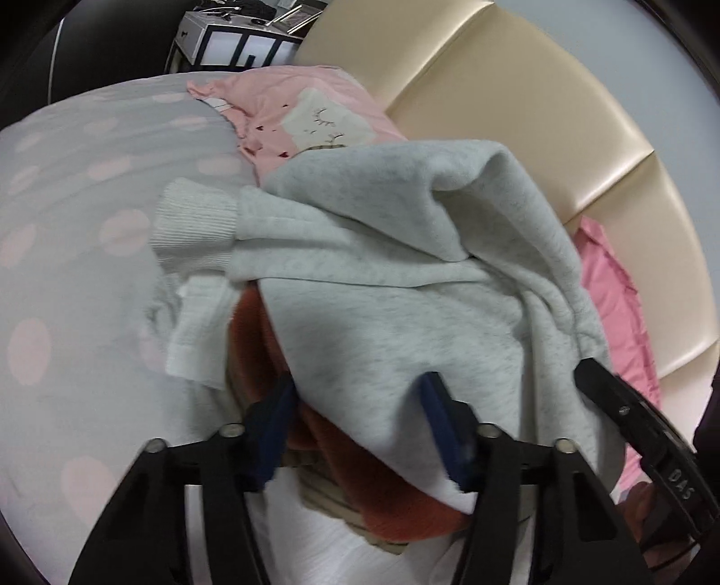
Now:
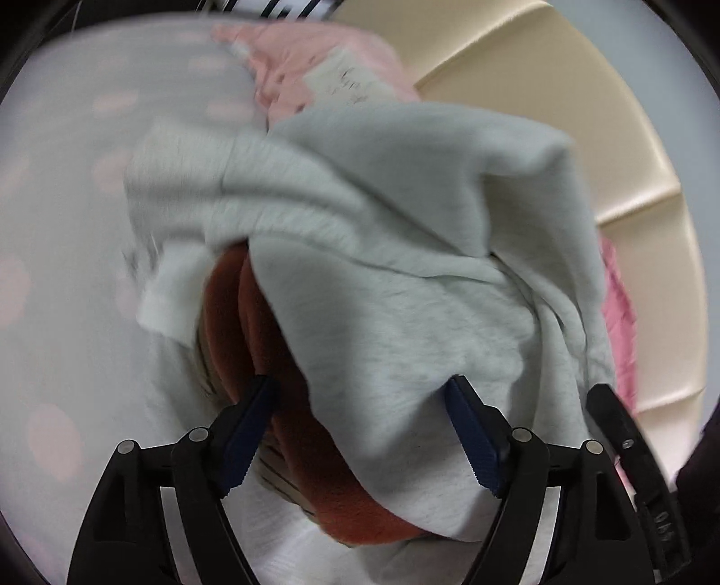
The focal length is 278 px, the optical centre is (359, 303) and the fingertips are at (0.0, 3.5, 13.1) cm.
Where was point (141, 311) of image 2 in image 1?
[167, 362]
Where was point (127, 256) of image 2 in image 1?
[146, 312]
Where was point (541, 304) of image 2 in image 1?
[525, 291]
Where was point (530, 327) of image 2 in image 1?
[518, 312]
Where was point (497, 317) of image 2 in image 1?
[487, 309]
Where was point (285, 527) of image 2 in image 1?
[331, 547]
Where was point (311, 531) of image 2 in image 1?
[357, 547]
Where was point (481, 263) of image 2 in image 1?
[462, 266]
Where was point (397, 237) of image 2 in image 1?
[383, 259]
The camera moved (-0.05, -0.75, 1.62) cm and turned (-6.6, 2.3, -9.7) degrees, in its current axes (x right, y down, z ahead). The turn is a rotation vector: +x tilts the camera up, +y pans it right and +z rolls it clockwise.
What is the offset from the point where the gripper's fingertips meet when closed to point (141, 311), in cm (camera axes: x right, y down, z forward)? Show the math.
Same point in image 1: (167, 362)
Lens distortion: too large to triangulate
Depth by eye: about 16.9 cm
Right of the camera: about -17.2 cm
Down from the camera: about 0.6 cm
Offset = (right, down, depth) - fingertips = (-17.2, 0.6, 16.9) - (0.0, 3.5, 13.1) = (-17.2, -2.9, 3.8) cm
Between the fingers? no
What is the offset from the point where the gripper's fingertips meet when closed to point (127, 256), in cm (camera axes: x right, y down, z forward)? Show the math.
Same point in image 1: (146, 312)
Lens distortion: too large to triangulate
Depth by eye: about 17.4 cm
Right of the camera: about -20.1 cm
Down from the camera: about -4.1 cm
Offset = (right, down, depth) - fingertips = (-20.1, -4.1, 17.4) - (0.0, 3.5, 13.1) = (-20.1, -7.6, 4.3) cm
Between the fingers? no
